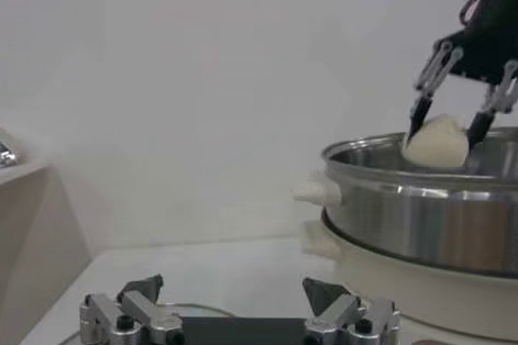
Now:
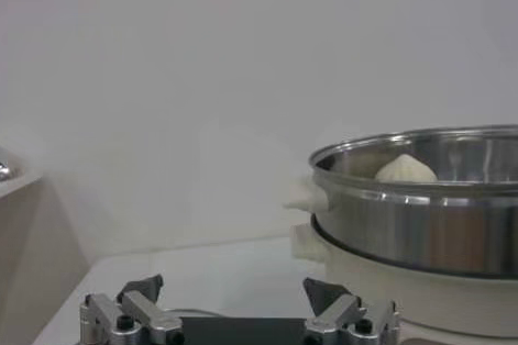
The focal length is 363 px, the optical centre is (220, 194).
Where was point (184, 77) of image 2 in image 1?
[195, 70]
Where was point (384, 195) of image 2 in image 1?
[400, 187]
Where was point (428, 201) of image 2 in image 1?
[446, 195]
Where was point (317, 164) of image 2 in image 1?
[330, 158]
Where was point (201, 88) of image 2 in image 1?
[212, 82]
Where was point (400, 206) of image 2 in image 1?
[417, 198]
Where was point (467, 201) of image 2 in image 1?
[488, 195]
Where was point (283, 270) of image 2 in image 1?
[287, 269]
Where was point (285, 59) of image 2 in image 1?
[298, 56]
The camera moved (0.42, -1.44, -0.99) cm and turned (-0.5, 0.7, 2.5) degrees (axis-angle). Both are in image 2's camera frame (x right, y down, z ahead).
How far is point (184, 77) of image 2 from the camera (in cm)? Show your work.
In image 1: (195, 70)
Lens distortion: small
Without the rotation = (195, 70) rotated by (0.5, -0.7, -2.5) degrees = (185, 68)
Parallax in y = 68 - 77 = -9 px, too small to triangulate
Depth ≈ 68.2 cm
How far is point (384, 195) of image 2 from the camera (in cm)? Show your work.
In image 1: (400, 187)
Lens distortion: small
Without the rotation = (400, 187) rotated by (0.5, -0.7, -2.5) degrees = (394, 176)
Parallax in y = 176 - 195 = -19 px
Pixels from centre = 176 - 194 = -18 px
Depth = (focal length · move down - pixels from centre · move ahead) / parallax = (363 · (-1.44) - (-18) · (-0.99)) / (-19) = (-522.72 - 17.82) / (-19) = -540.54 / (-19) = 28.4 cm
